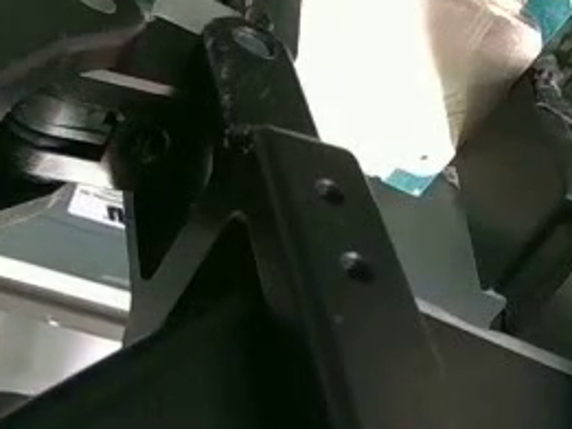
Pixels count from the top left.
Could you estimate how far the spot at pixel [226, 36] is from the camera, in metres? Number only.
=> 0.112
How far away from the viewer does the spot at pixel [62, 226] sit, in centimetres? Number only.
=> 24.2
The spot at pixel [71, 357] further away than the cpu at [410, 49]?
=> yes
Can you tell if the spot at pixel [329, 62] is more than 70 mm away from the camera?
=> yes
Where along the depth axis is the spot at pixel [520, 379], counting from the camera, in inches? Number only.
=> 3.4
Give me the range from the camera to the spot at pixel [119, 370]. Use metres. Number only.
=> 0.071
